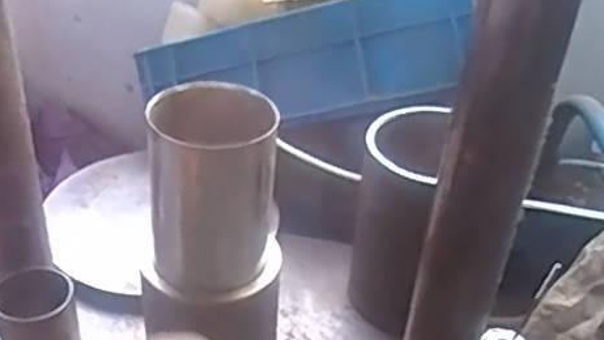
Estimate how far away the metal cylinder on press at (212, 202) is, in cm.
58.9
